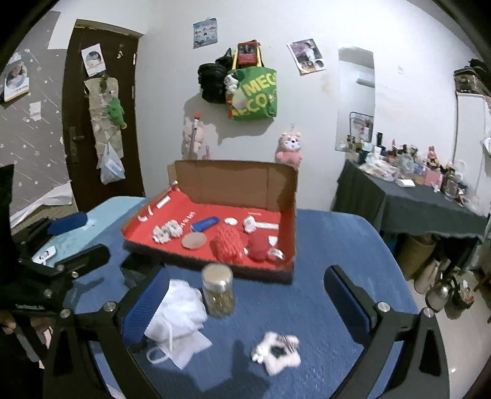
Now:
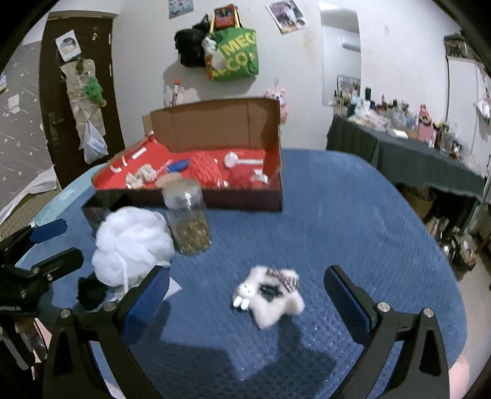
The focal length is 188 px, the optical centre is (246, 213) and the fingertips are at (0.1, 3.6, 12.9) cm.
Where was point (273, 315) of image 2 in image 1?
[279, 367]
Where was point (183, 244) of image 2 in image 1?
[213, 309]
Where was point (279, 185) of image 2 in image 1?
[292, 267]
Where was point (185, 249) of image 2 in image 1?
[214, 313]
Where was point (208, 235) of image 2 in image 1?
[233, 304]
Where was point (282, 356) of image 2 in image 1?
[282, 393]
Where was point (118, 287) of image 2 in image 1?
[164, 342]
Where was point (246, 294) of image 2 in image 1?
[261, 352]
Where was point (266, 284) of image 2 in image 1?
[275, 346]
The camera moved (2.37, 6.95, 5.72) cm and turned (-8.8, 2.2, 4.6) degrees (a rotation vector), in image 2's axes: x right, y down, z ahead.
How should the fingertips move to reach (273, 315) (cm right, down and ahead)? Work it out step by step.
Same point in image 1: (279, 367)
Lens distortion: too large to triangulate
Depth by eye ≈ 13.5 cm
Right of the camera ≈ 2.2 cm
Down from the camera ≈ 8.3 cm
Offset = (right, down, depth) - fingertips = (2.2, 8.3, 13.5) - (0.1, 3.6, 12.9) = (2.1, 4.7, 0.6) cm
Would closing now pinch that exact spot? no
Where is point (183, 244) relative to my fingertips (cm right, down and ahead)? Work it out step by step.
Same point in image 1: (213, 309)
Lens distortion: too large to triangulate
Depth by eye ≈ 19.7 cm
Right of the camera ≈ -6.9 cm
Down from the camera ≈ 3.4 cm
Offset = (right, down, depth) - fingertips = (-6.9, 3.4, 19.7) - (0.1, 3.6, 12.9) = (-7.0, -0.2, 6.8) cm
Would closing now pinch that exact spot? no
